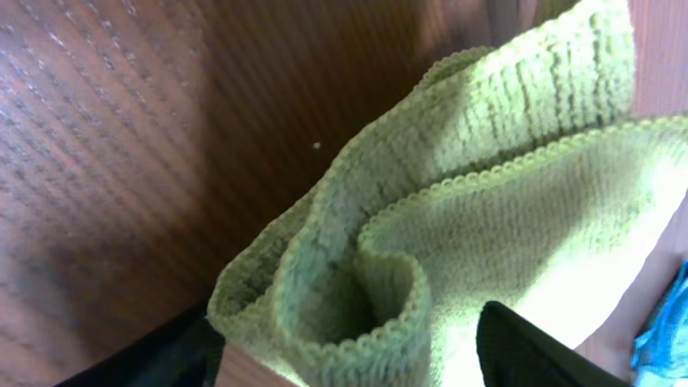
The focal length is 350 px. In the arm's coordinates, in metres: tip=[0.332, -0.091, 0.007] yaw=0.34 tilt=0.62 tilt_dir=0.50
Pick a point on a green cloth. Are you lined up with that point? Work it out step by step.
Green cloth: at (498, 197)
Going straight down, the gripper lands at: (305, 279)
Error right in the image: about 0.032 m
Error up in the image: about 0.035 m
Image right, in the arm's axes = (cos(yaw), sin(yaw)) = (cos(0.34), sin(0.34)) = (0.943, 0.333)
Image up, in the arm's axes = (-sin(yaw), cos(yaw)) = (-0.333, 0.943)
Move = error right * image right + error up * image up = 0.032 * (0.943, 0.333) + 0.035 * (-0.333, 0.943) = (0.019, 0.044) m
New position = tip + move = (0.332, -0.091) + (0.019, 0.044) = (0.351, -0.047) m
Length of the move = sqrt(0.019^2 + 0.044^2) = 0.048 m
Lined up (within 0.02 m)? 0.048 >= 0.02, so no
